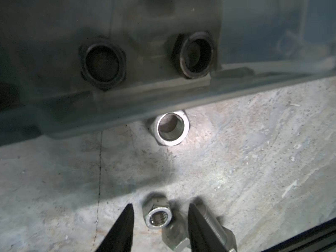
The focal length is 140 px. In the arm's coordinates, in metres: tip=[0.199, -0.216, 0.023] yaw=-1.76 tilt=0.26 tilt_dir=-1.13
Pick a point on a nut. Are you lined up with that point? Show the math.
Nut: at (158, 215)
Where the gripper would land: (154, 190)
Error right in the picture ≈ 0.001 m
Error up in the picture ≈ -0.017 m
Picture right, in the arm's axes = (cos(yaw), sin(yaw)) = (cos(-1.76), sin(-1.76)) = (-0.188, -0.982)
Picture up, in the arm's axes = (-sin(yaw), cos(yaw)) = (0.982, -0.188)
Move = error right × picture right + error up × picture up = 0.001 × (-0.188, -0.982) + (-0.017) × (0.982, -0.188) = (-0.017, 0.002) m
New position = tip + move = (0.199, -0.216) + (-0.017, 0.002) = (0.182, -0.214) m
Distance to move = √((-0.017)² + 0.002²) = 0.017 m
Lined up (within 0.02 m)? 0.017 < 0.02, so yes
